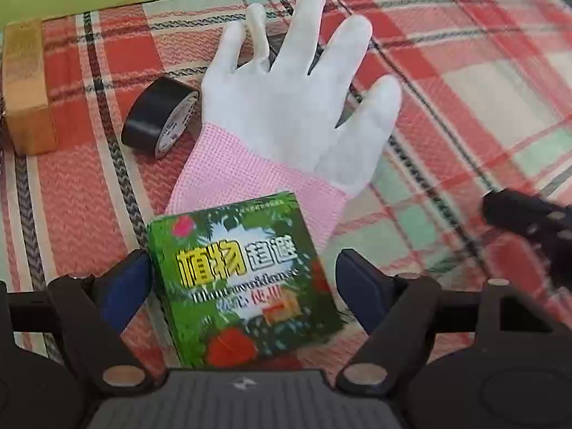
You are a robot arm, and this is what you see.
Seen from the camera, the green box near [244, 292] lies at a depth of 0.138 m.
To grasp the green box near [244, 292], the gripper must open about 0.060 m.
